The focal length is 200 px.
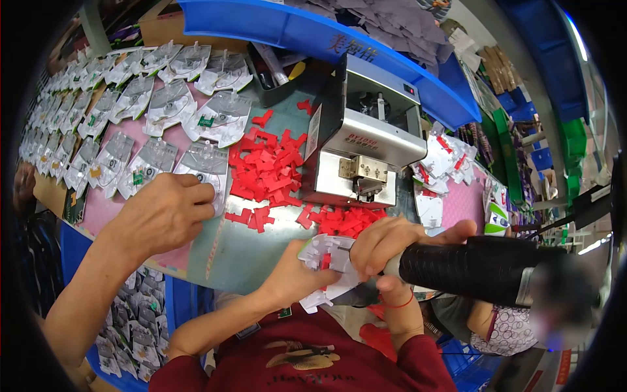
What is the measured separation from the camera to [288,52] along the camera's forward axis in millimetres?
283

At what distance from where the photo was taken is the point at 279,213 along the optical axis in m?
0.299

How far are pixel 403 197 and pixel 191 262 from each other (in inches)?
15.73

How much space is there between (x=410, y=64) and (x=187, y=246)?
40.8 cm

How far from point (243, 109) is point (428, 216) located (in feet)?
1.321

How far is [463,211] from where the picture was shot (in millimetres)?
465

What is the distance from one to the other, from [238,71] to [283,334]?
1.611 feet

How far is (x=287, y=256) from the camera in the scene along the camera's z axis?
22.6 cm

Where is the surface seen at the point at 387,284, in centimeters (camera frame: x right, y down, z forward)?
(4.8, 5.8, 13.1)

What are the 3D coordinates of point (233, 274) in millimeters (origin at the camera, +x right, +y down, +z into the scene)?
(-128, 105, 262)

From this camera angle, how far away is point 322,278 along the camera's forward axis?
211mm

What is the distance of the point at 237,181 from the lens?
27.4 cm

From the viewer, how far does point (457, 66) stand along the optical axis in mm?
302

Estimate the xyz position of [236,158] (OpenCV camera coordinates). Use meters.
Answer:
(-0.123, -0.065, 0.270)

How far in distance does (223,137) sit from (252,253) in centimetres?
17.7

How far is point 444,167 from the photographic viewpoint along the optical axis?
375 mm

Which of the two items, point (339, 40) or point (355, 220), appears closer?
point (339, 40)

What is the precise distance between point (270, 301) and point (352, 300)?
6.98 inches

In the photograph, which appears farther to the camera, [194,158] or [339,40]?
[194,158]

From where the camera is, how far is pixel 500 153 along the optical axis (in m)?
0.695
